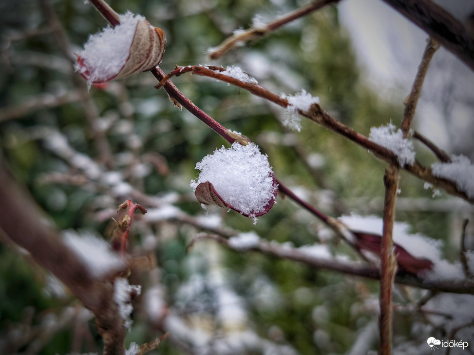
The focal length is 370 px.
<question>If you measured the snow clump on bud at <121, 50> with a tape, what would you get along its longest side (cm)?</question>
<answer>3.0 cm</answer>
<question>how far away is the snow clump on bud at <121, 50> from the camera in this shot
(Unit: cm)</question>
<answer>11.5 cm</answer>
